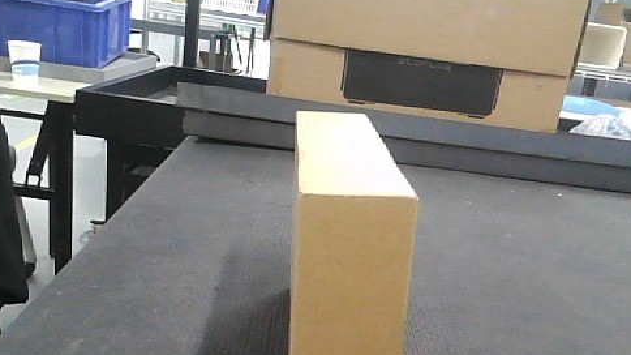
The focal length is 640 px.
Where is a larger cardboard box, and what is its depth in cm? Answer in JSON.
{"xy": [425, 39], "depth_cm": 97.0}
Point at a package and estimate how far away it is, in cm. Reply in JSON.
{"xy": [352, 247], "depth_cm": 29.1}
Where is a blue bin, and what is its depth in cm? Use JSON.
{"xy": [47, 24], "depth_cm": 157.5}
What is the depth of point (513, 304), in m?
0.565
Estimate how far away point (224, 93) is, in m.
0.964
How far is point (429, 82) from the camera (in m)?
1.000
